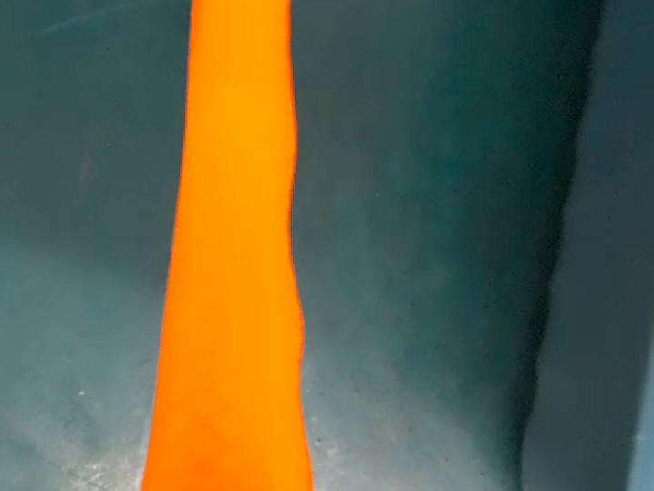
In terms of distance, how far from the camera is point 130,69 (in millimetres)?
189

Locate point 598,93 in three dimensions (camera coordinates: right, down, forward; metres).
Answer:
(0.075, -0.040, 0.205)

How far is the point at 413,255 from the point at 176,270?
0.133 metres

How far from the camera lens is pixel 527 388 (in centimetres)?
22.3

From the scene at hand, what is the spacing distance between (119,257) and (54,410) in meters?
0.052

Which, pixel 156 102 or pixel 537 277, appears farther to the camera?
pixel 537 277

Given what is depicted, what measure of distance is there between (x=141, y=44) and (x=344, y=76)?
0.064 meters

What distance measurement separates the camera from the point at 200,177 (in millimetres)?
92

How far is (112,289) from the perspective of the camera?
18.8cm

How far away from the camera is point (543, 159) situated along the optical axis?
0.731 ft

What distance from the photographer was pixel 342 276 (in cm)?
20.6

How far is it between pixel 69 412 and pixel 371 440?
0.101 metres

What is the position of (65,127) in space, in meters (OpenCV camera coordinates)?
(-0.083, -0.035, 0.184)

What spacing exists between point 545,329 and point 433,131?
72 mm

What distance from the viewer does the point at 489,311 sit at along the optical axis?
21.9 cm

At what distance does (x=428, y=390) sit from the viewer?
8.44 inches

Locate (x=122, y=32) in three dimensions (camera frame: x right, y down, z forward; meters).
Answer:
(-0.065, -0.062, 0.188)

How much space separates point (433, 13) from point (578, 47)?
0.159 ft

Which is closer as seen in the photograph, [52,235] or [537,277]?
[52,235]

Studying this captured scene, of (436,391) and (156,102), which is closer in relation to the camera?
(156,102)

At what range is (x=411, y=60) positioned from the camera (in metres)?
0.211
